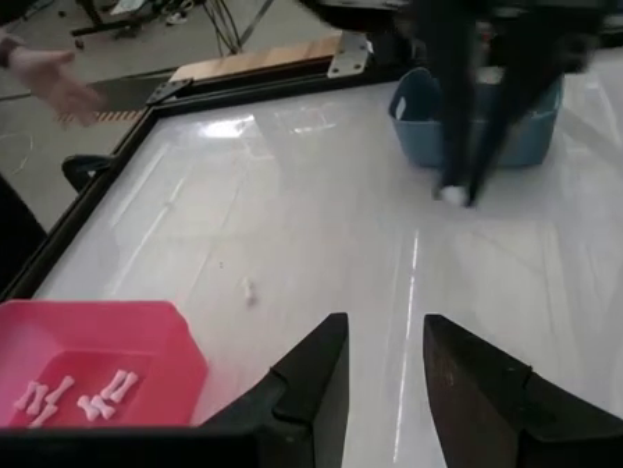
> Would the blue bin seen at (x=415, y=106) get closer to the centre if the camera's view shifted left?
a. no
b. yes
a.
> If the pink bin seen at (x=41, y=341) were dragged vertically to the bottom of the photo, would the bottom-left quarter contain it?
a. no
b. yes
b.
